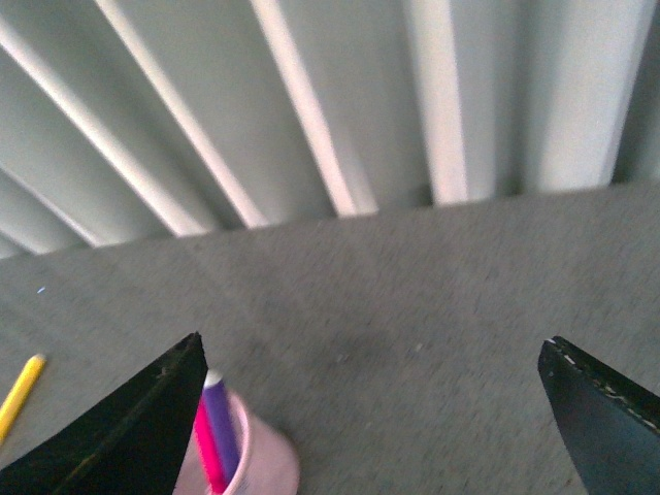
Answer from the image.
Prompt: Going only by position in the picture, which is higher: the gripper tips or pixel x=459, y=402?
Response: The gripper tips are higher in the picture.

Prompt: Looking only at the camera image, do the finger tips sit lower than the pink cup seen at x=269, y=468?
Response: No.

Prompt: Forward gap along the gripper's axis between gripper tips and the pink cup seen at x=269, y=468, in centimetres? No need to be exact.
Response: 10 centimetres forward.

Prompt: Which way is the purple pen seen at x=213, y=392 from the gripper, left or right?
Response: Left, as far as I can tell.

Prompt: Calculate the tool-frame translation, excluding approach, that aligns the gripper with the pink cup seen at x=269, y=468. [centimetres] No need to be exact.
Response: Go 5 centimetres to the left and 21 centimetres down.

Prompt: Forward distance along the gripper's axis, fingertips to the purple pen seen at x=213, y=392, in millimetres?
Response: Roughly 114 millimetres.

